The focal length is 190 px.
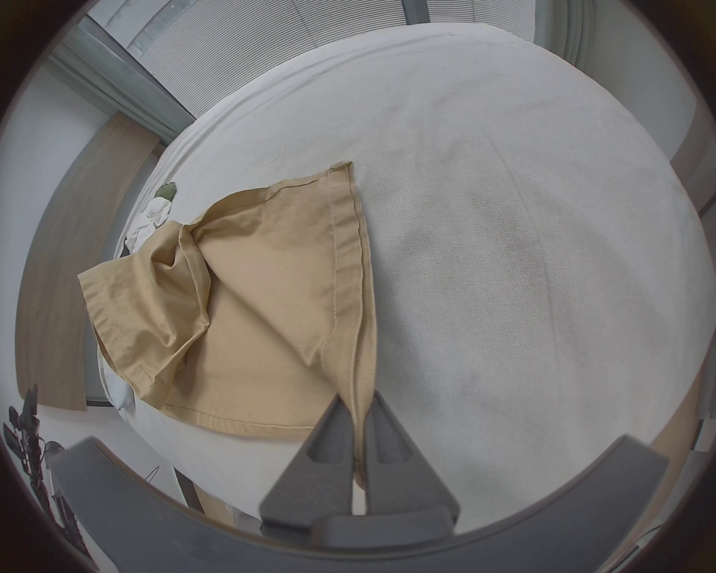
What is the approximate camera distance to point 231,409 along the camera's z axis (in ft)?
0.46

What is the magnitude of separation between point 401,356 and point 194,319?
213mm

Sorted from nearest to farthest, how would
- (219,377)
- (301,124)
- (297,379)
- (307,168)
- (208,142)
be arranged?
1. (297,379)
2. (219,377)
3. (307,168)
4. (301,124)
5. (208,142)

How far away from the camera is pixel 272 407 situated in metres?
0.13

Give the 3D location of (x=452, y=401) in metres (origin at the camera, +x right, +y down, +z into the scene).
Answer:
(0.062, 0.075, 0.107)

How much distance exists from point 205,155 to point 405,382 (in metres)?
0.61

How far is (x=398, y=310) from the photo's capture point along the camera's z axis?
129 millimetres

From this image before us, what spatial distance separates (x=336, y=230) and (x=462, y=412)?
15.8cm

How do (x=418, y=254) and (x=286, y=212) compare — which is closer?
(x=418, y=254)

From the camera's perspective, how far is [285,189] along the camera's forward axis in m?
0.17

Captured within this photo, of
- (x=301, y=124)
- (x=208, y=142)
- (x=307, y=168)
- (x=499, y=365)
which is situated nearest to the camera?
(x=499, y=365)

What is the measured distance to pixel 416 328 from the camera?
12.3 centimetres

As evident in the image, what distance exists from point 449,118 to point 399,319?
23.1 cm

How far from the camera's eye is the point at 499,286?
11.4 cm

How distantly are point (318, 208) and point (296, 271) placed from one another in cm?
5.7

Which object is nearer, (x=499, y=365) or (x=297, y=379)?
(x=499, y=365)

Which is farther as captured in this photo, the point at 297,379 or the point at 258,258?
the point at 258,258

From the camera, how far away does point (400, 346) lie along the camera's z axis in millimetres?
123

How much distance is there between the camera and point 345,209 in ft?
0.48

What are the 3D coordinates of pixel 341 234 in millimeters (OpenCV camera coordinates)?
(-12, -40, 143)

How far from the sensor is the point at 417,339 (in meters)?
0.12

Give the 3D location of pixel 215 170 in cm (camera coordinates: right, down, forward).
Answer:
(-28.0, -23.0, 29.1)
